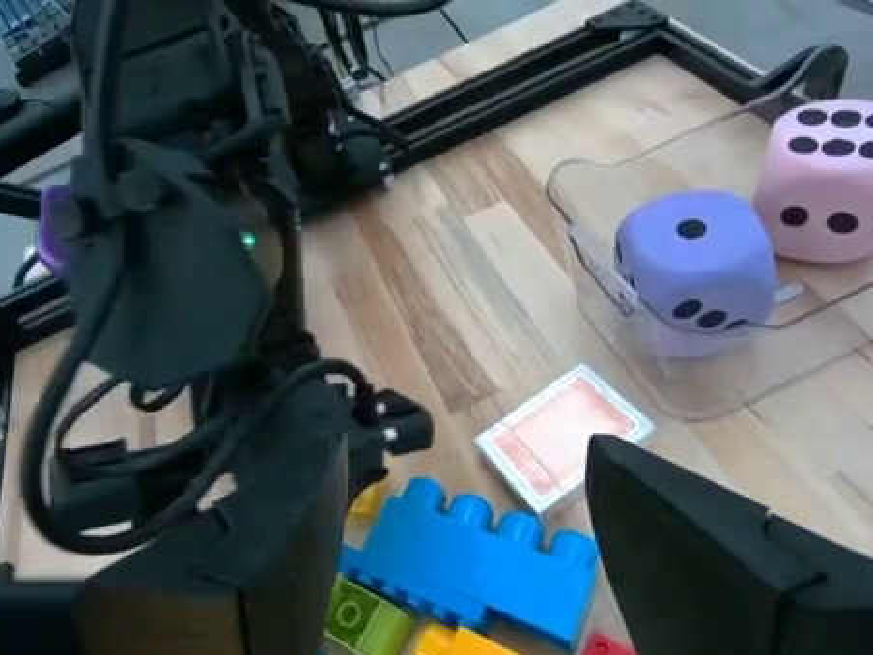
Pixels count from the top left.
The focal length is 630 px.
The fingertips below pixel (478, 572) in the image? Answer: no
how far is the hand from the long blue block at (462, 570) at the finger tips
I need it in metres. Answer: 0.261 metres
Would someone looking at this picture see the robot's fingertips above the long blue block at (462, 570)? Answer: yes
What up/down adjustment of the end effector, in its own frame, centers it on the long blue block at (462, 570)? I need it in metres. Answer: 0.181 metres down
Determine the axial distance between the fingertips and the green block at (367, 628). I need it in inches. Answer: 7.0 inches
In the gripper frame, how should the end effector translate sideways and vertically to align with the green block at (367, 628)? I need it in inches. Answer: 1.4 inches to the left and 8.4 inches down
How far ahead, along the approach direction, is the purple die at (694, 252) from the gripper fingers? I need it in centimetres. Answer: 26.8 centimetres
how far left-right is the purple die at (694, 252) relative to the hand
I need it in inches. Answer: 6.1 inches to the right
